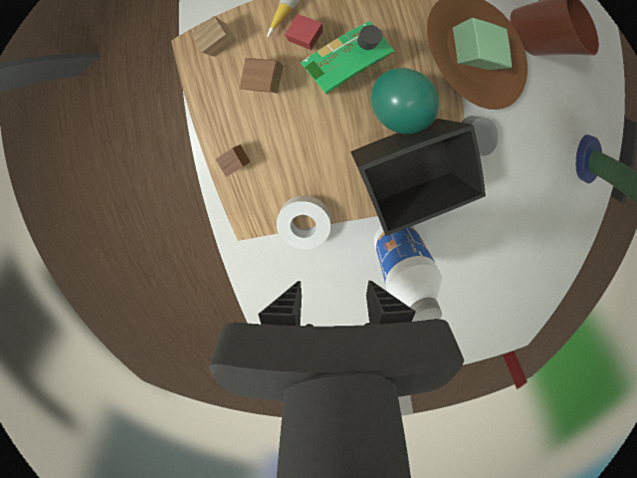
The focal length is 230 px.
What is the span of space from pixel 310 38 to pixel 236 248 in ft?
0.93

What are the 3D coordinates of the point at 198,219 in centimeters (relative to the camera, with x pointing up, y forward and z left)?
(10.8, 114.8, 66.7)

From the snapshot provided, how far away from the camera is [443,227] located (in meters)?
0.28

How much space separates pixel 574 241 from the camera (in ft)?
0.90

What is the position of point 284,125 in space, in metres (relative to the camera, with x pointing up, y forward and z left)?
(0.125, 0.229, 0.038)

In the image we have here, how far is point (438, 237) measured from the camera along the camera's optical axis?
0.29m

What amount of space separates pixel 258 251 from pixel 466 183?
0.28 metres

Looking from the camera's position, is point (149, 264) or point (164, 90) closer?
point (164, 90)

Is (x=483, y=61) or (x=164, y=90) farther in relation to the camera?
(x=164, y=90)

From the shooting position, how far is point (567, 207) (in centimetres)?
24.1

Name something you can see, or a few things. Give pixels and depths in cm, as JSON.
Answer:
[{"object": "ball", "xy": [404, 101], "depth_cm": 15.3}, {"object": "bottle", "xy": [410, 271], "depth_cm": 20.2}, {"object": "box", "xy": [343, 60], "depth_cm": 16.3}, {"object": "bin", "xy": [421, 173], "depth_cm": 24.5}, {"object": "block", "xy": [233, 160], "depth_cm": 22.7}, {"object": "cap", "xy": [369, 37], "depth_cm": 13.2}]

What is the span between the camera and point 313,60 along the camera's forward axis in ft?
0.54

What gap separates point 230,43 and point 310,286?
349 millimetres

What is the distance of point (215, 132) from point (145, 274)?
1.77 meters

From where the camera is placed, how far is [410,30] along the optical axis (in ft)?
0.52

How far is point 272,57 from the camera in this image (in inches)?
7.34

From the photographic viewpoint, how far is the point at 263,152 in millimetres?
246

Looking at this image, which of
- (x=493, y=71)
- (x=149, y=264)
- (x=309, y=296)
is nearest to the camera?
(x=493, y=71)
